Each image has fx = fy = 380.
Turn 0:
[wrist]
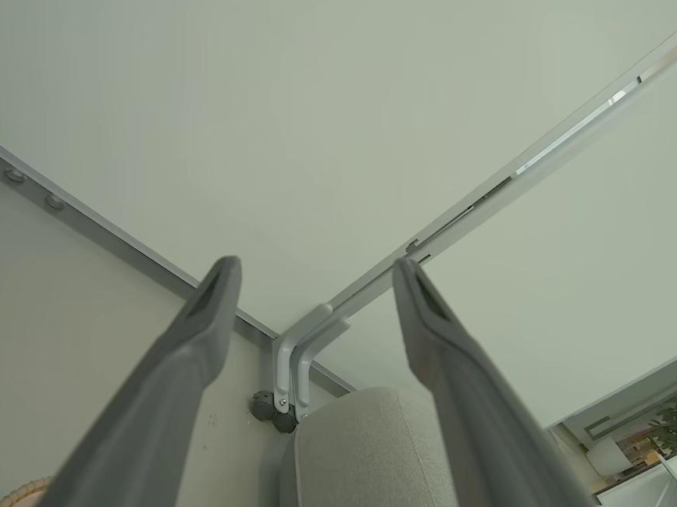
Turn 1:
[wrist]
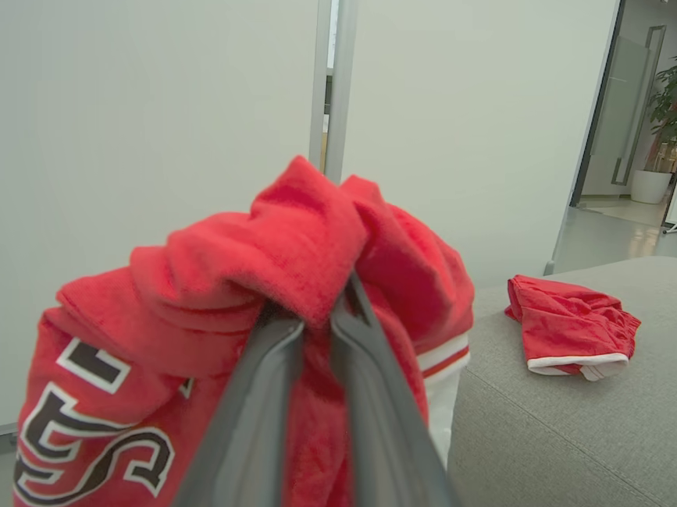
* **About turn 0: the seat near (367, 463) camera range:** 23.7 in
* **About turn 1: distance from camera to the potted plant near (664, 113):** 172.7 in
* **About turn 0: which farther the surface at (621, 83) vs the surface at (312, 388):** the surface at (312, 388)
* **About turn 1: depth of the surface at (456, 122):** 39.2 in
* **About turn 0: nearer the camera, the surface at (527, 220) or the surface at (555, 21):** the surface at (555, 21)
